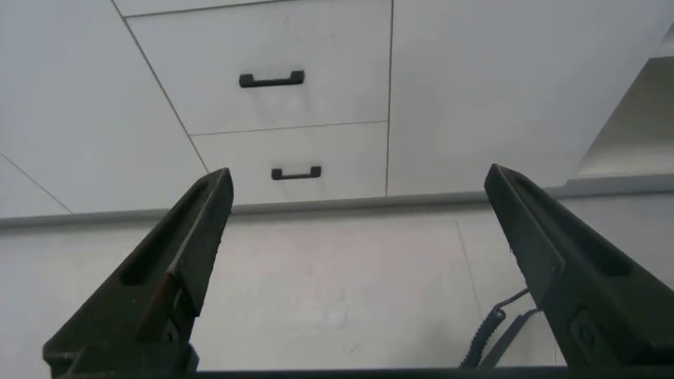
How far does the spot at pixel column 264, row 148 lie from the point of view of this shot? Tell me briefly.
Approximately 657 millimetres.
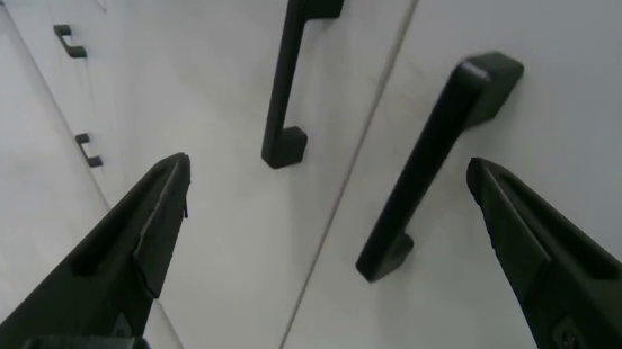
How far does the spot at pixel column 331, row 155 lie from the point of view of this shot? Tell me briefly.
Approximately 173 millimetres.
